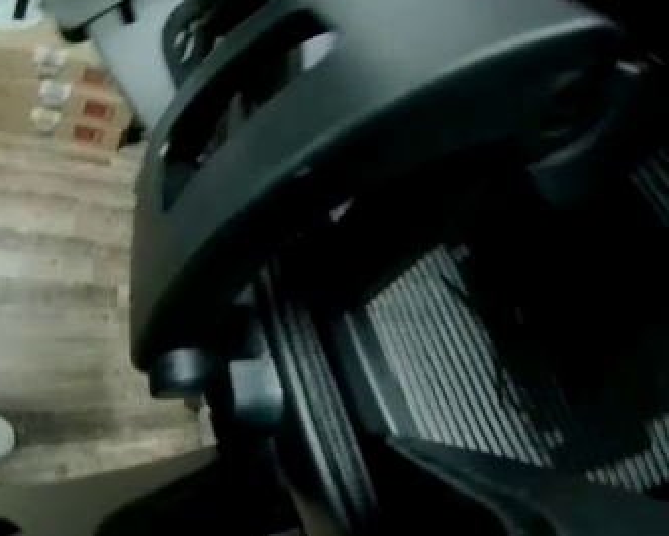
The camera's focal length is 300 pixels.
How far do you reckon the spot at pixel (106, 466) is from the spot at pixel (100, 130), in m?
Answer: 1.300 m.
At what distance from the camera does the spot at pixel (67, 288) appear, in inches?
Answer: 30.7 in.
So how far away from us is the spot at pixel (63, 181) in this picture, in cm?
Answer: 93.8 cm.
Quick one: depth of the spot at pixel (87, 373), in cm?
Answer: 69.8 cm.
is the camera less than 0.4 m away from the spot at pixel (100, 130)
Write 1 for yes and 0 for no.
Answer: 0
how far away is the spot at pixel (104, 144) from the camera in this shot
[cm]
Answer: 112.9 cm.
